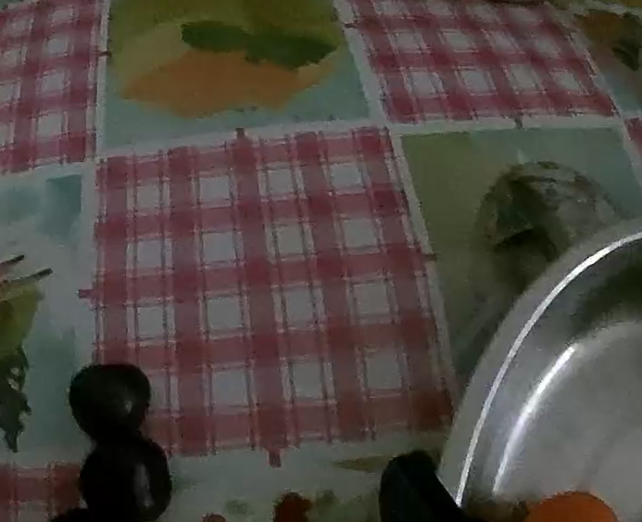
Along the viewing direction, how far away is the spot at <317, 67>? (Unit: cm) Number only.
24.9

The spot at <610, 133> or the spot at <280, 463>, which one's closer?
spot at <280, 463>

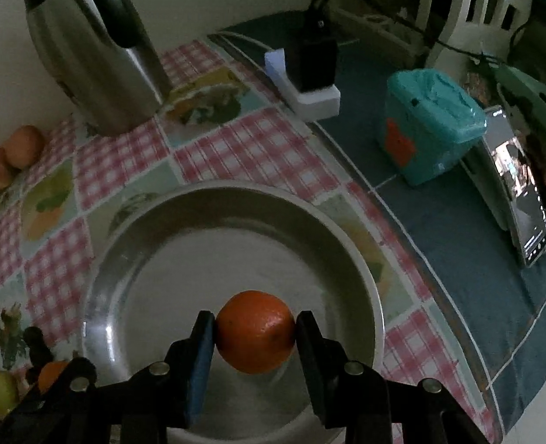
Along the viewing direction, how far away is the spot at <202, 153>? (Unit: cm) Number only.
26.3

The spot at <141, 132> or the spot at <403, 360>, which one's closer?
spot at <403, 360>

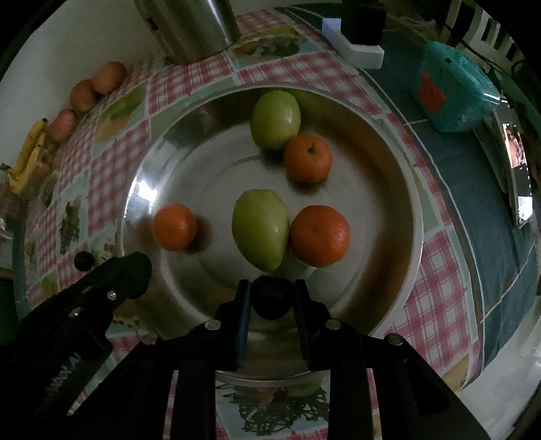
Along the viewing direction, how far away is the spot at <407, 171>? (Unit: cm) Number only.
11.7

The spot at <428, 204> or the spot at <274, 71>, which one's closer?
spot at <428, 204>

